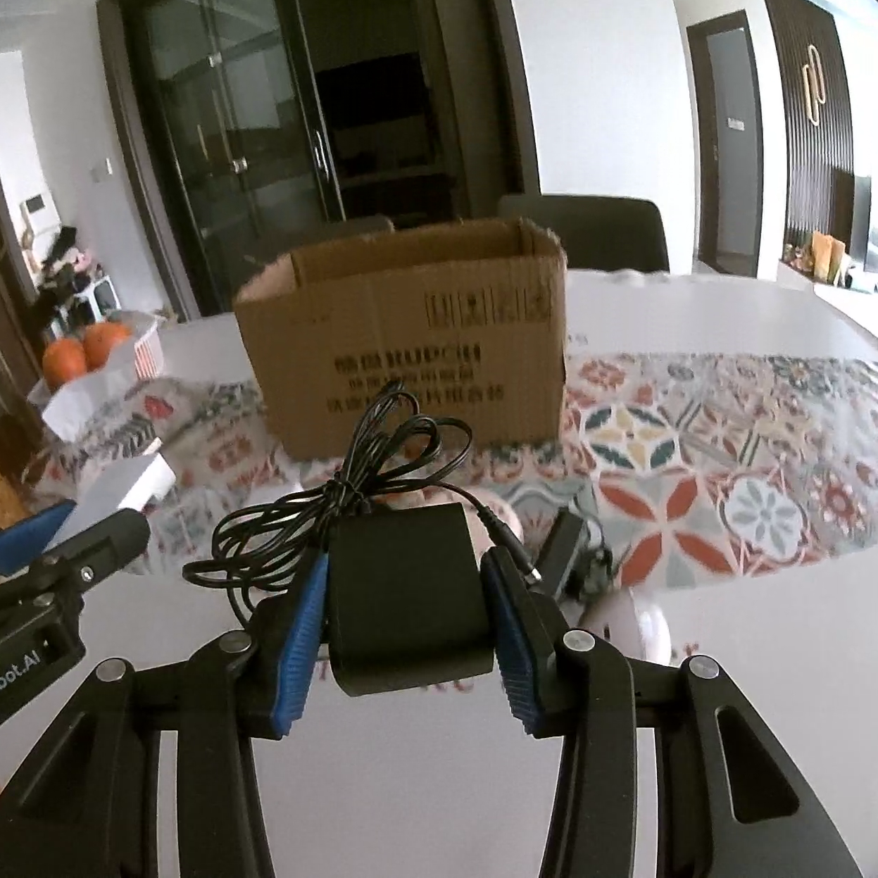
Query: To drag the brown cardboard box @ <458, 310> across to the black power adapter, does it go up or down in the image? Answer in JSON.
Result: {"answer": "down"}
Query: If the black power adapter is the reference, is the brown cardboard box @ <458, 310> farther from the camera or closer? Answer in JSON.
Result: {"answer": "farther"}
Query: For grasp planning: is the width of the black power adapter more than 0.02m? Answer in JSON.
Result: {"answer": true}
